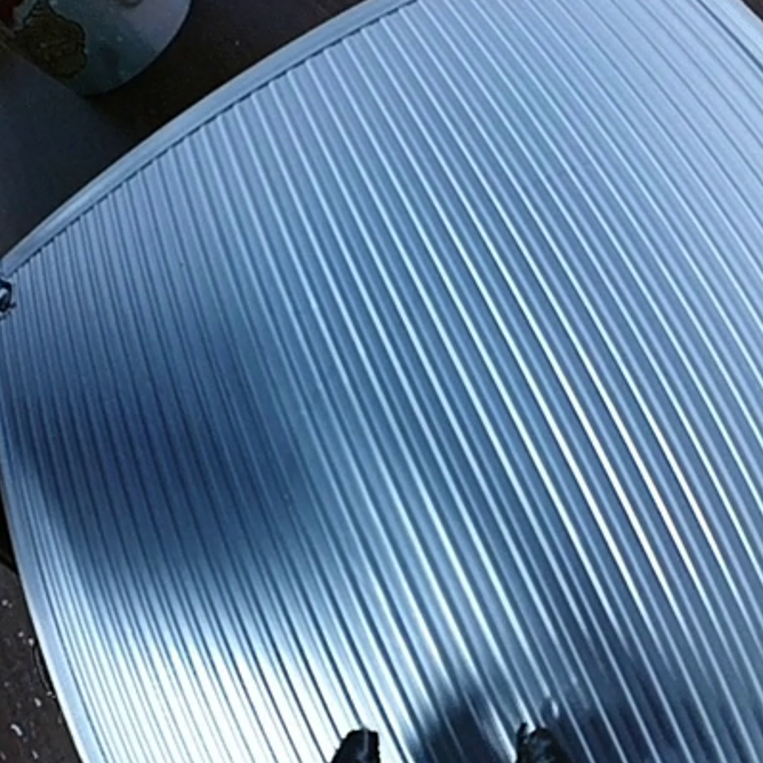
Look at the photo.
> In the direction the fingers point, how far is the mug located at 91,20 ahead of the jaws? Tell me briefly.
177 millimeters from the fingertips.
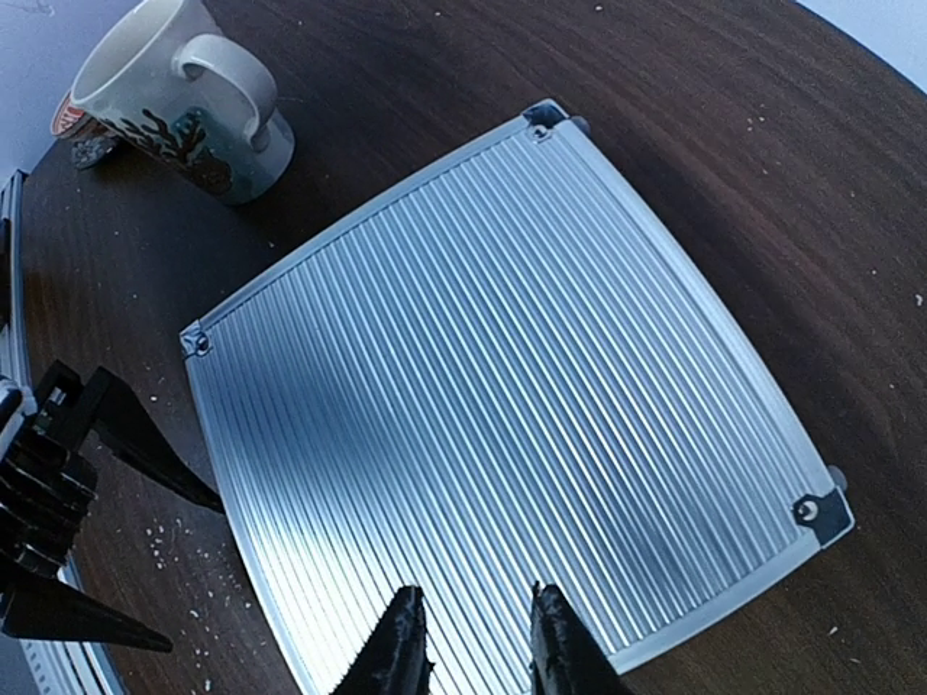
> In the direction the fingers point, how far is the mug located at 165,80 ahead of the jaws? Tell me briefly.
168 millimeters from the fingertips.
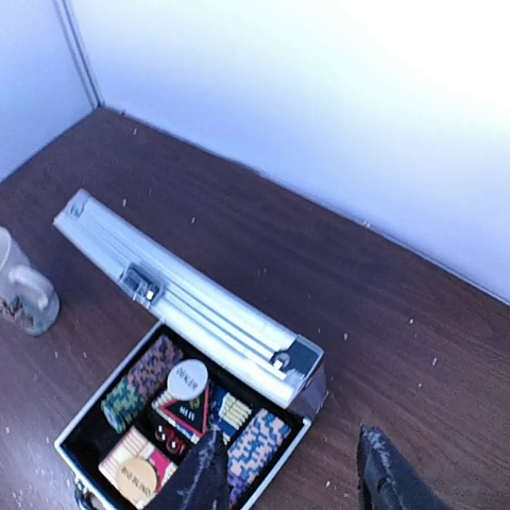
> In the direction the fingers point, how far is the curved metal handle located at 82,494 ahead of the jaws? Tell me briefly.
96 millimeters from the fingertips.
